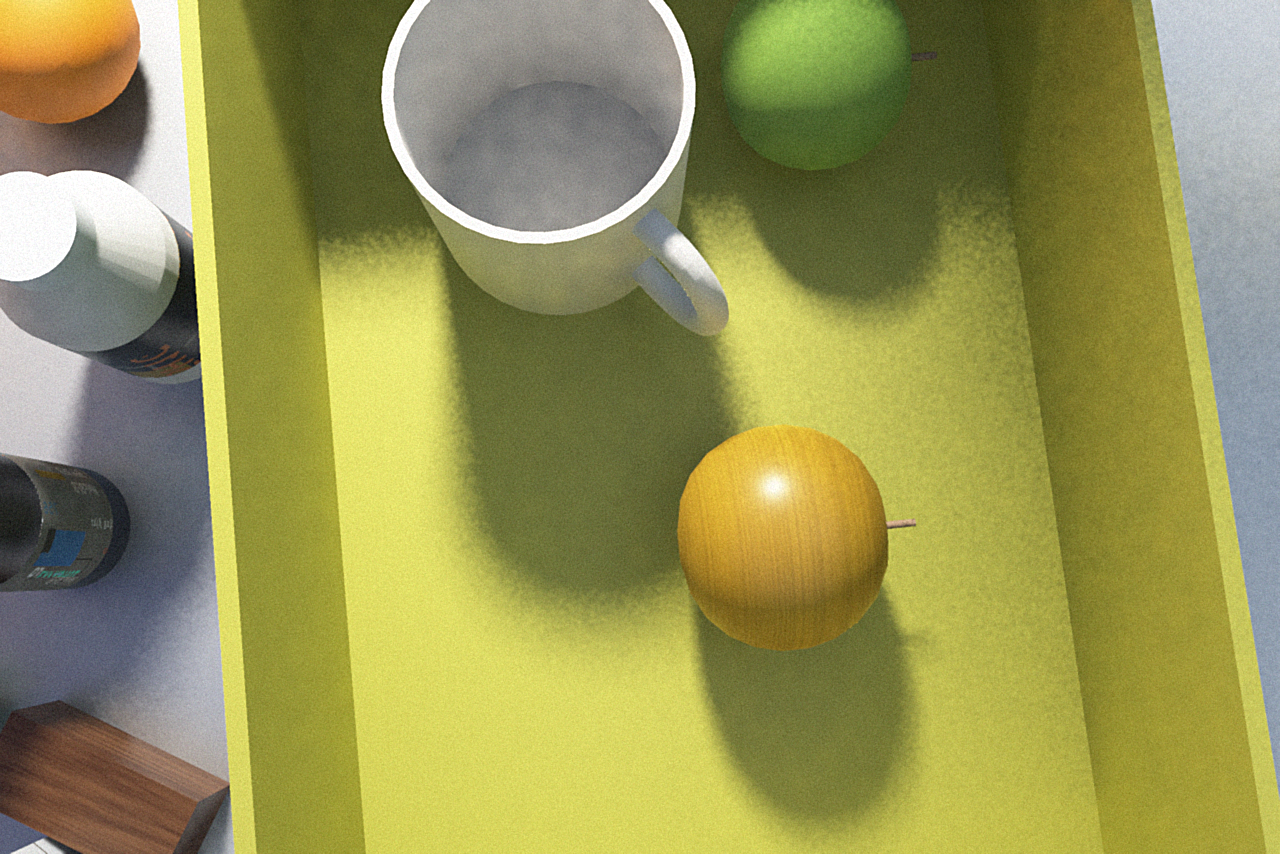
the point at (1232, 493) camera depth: 17.3 in
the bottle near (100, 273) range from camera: 13.8 in
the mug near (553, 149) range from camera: 17.5 in
